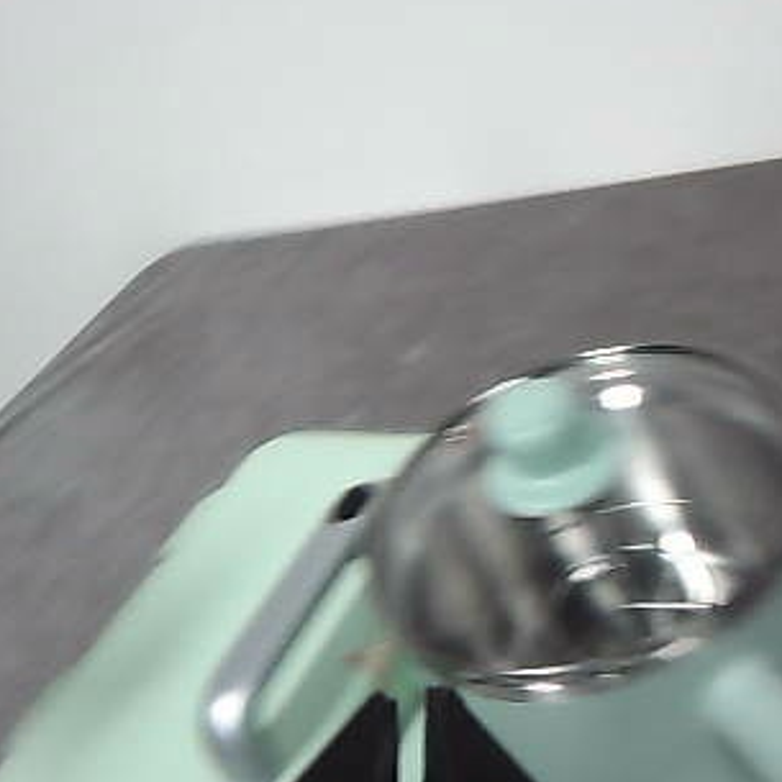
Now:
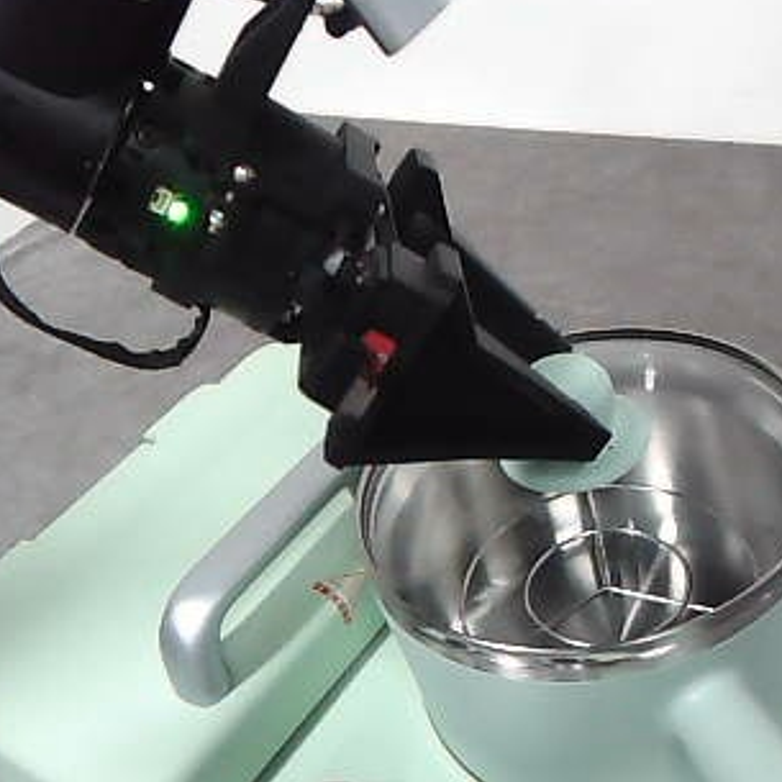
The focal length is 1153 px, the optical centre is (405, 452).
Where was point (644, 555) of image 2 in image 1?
[655, 567]
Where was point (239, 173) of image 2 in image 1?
moved
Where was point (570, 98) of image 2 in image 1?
[516, 160]
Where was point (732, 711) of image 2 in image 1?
[768, 695]
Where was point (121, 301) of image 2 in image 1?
[127, 435]
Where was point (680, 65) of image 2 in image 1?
[613, 108]
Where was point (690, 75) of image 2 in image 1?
[625, 116]
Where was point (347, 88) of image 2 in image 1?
[305, 193]
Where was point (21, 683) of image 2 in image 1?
out of view
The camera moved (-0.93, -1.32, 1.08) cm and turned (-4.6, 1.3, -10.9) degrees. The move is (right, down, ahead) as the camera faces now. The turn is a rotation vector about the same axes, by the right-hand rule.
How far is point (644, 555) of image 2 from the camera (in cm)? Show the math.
Same point in image 1: (655, 567)
Lens distortion: small
With the camera's turn undone = (655, 567) rotated by (4.6, -1.3, 10.9) degrees = (609, 516)
Parallax in y = 516 - 555 = -39 px
Pixels from centre = 516 - 452 = 64 px
Depth = (focal length * move down - pixels from centre * move ahead) / parallax = (1153 * (-1.32) - 64 * 1.08) / (-39) = (-1521.96 - 69.12) / (-39) = -1591.08 / (-39) = 40.8 cm
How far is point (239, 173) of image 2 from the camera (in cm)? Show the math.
Same point in image 1: it moved, so can't triangulate
Depth by eye: about 30.3 cm
